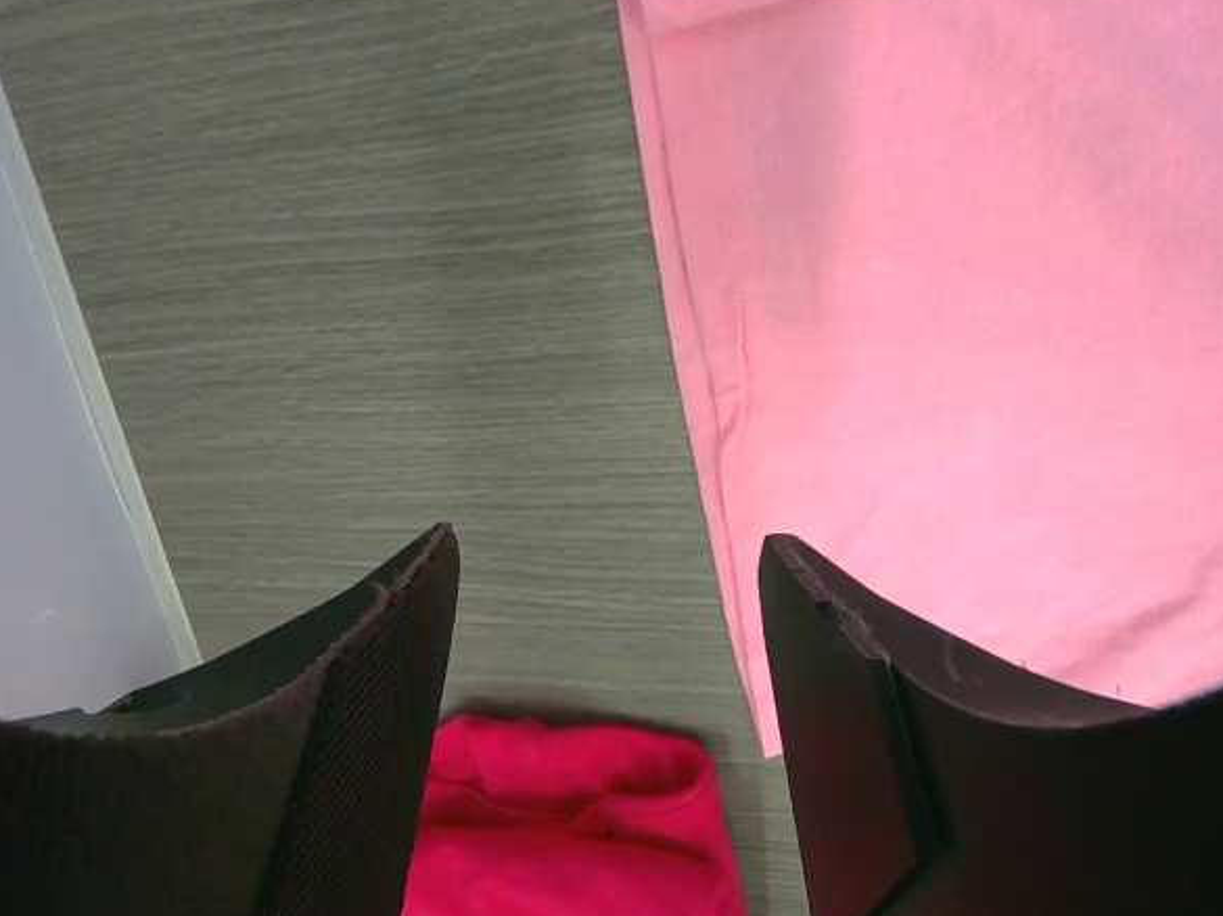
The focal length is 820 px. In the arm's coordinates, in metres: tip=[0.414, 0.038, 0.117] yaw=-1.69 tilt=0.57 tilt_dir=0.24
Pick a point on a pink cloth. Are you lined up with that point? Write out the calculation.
Pink cloth: pixel (973, 182)
Going straight down, the gripper lands at: (694, 391)
Offset right in the picture: about 0.070 m
Offset up in the picture: about 0.060 m
Picture right, in the arm's axes = (cos(yaw), sin(yaw)) = (cos(-1.69), sin(-1.69)) = (-0.119, -0.993)
Picture up, in the arm's axes = (-sin(yaw), cos(yaw)) = (0.993, -0.119)
Move = offset right * picture right + offset up * picture up = 0.070 * (-0.119, -0.993) + 0.060 * (0.993, -0.119) = (0.051, -0.077) m
Goal = tip + move = (0.414, 0.038) + (0.051, -0.077) = (0.465, -0.039) m
Length of the move = sqrt(0.051^2 + (-0.077)^2) = 0.092 m
Lined up (within 0.02 m)? 0.092 >= 0.02, so no
